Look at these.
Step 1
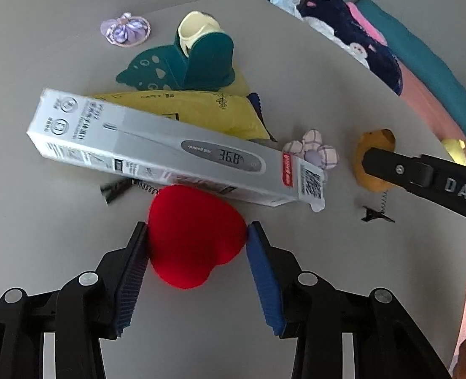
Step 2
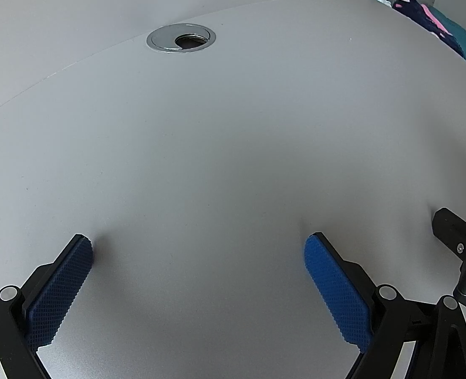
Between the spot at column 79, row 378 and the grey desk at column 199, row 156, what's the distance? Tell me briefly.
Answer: roughly 5.2 in
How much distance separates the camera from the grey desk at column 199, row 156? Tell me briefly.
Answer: About 5.7 in from the camera.
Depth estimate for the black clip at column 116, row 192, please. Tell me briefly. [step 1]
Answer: The black clip at column 116, row 192 sits about 5.2 in away.
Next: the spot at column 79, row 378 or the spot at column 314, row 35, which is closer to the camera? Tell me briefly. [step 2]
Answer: The nearer one is the spot at column 79, row 378.
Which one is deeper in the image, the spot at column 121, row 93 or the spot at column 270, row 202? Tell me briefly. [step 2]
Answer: The spot at column 121, row 93, I'd say.
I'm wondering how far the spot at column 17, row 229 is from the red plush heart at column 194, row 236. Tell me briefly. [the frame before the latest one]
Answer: I'd say 3.9 in.
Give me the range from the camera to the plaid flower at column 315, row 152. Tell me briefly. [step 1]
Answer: It's 6.8 in away.
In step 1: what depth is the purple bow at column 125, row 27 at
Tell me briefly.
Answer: The purple bow at column 125, row 27 sits about 7.1 in away.
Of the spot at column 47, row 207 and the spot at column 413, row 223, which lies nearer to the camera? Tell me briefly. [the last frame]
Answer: The closer one is the spot at column 47, row 207.
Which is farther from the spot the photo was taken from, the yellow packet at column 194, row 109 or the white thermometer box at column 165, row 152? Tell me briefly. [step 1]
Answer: Looks like the yellow packet.
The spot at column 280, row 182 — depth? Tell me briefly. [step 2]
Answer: The camera is 5.6 in from the spot at column 280, row 182.
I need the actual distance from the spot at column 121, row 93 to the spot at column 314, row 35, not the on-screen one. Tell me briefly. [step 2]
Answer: They're about 8.6 in apart.
